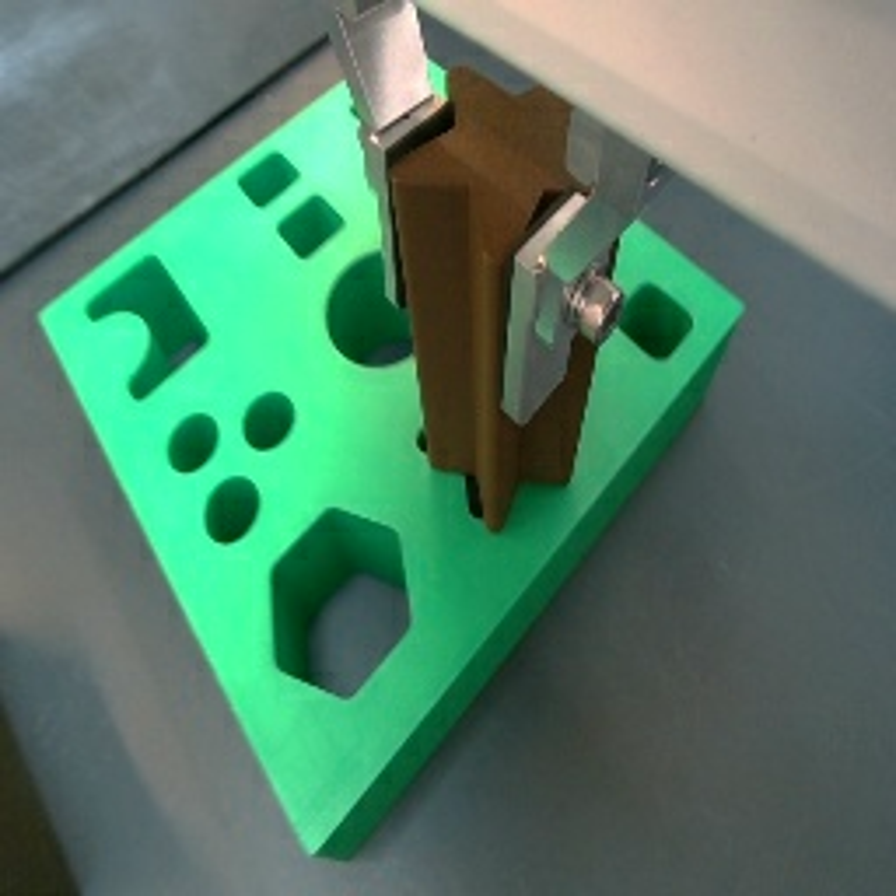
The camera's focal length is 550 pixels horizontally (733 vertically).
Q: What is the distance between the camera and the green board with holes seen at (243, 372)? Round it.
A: 0.23 m
